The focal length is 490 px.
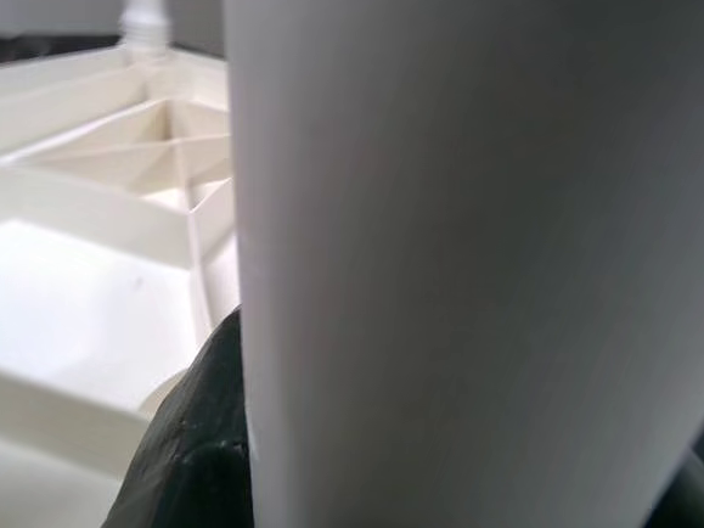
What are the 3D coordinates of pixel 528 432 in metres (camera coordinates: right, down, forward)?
(0.022, 0.021, 0.062)

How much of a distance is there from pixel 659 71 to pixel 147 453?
0.232ft

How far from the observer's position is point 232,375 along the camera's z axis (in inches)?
2.69

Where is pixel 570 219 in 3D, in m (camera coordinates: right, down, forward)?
(0.023, -0.005, 0.051)

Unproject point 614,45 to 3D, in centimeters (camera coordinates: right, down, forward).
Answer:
(2.4, -2.0, 4.4)

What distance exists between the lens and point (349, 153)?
2.03 inches

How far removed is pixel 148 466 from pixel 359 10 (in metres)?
0.057

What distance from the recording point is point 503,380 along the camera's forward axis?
59mm

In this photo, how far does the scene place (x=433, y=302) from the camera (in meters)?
0.055

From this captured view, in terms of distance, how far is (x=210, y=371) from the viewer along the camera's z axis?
0.227 feet

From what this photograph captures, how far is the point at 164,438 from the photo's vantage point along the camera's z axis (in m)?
0.062

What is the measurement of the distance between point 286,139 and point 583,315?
0.039 m

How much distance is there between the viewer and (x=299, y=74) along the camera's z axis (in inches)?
2.04

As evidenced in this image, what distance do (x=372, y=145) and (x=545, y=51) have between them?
1.8cm

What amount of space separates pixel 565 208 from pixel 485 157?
10 mm

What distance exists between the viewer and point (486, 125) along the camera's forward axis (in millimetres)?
46

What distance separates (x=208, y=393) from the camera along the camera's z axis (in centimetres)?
6.6
